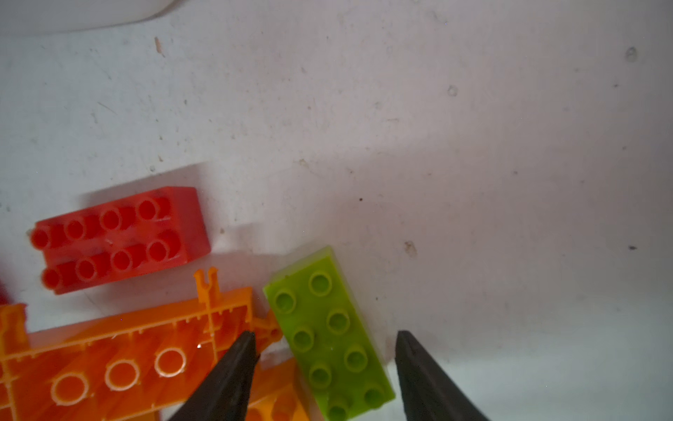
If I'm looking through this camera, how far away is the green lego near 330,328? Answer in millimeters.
95
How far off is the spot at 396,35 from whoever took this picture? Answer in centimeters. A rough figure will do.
11
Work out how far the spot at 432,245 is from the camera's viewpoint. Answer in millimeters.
113
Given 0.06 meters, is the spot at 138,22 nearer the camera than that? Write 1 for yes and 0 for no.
0
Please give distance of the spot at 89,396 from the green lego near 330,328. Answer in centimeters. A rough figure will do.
11
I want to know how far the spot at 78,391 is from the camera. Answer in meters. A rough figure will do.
0.09
